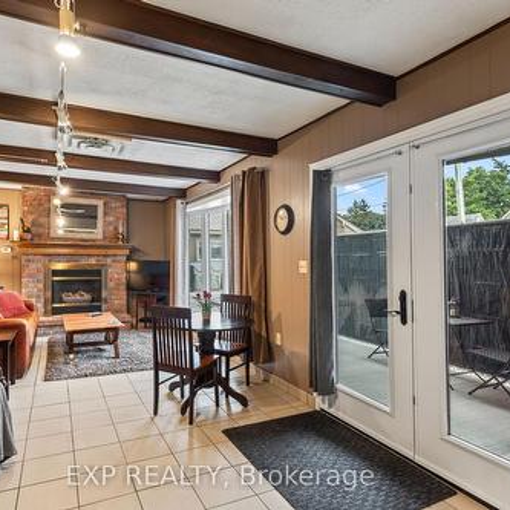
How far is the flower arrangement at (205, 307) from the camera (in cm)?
368.0
